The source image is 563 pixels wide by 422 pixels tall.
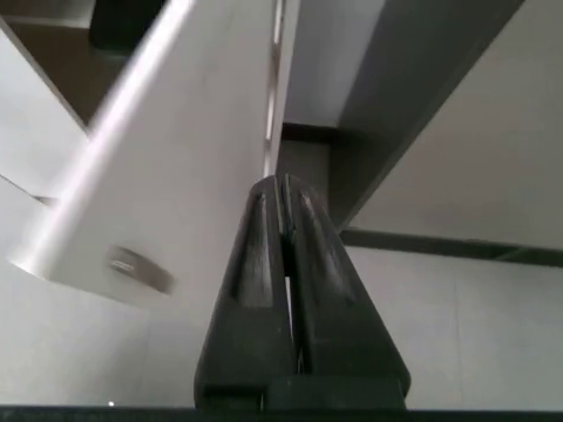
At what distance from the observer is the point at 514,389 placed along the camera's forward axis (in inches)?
38.25

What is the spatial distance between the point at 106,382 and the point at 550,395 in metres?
1.076

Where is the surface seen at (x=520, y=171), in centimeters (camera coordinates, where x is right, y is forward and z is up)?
(34.2, 58.0, 5.7)

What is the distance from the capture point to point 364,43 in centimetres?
75.4

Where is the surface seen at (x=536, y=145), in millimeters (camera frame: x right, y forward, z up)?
(320, 509, 82)

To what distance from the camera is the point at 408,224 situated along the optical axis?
2.688 feet

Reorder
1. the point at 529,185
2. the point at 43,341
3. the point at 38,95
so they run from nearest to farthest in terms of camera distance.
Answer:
the point at 38,95 < the point at 529,185 < the point at 43,341

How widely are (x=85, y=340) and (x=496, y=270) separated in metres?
1.074

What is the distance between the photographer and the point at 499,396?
0.963 meters

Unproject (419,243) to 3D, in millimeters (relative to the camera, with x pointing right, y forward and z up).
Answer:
(338, 980, -79)

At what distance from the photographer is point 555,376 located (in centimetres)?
98.6

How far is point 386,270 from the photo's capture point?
1027mm

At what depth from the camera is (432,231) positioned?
868 millimetres

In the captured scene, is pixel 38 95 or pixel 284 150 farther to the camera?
pixel 284 150

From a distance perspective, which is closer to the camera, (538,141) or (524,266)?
(538,141)

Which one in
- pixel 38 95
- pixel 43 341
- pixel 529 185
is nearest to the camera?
pixel 38 95

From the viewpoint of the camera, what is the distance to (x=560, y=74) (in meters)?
0.380

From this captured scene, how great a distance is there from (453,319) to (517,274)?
0.218 m

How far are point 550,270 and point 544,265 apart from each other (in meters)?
0.018

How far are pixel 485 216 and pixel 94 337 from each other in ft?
3.030

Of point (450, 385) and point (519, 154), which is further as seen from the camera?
point (450, 385)

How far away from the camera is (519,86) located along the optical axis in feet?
1.293

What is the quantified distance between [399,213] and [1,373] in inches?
39.48
